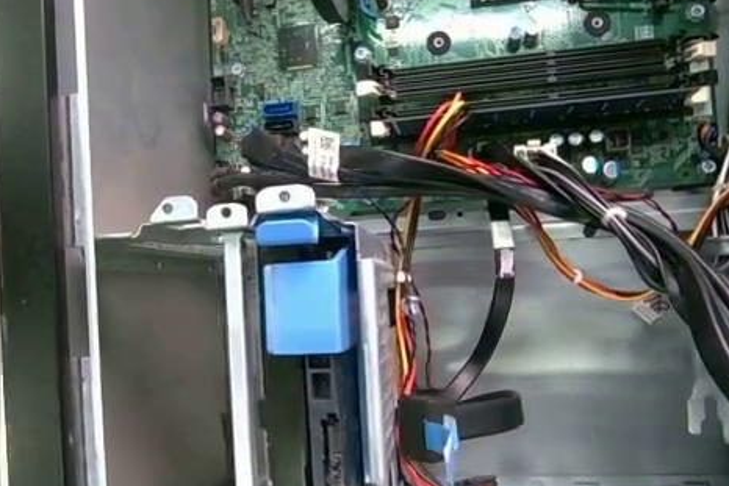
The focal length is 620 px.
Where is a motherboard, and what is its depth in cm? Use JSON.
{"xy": [360, 10], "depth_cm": 30.8}
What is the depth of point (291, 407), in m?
0.182
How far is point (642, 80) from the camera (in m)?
0.286
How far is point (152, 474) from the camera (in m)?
0.241
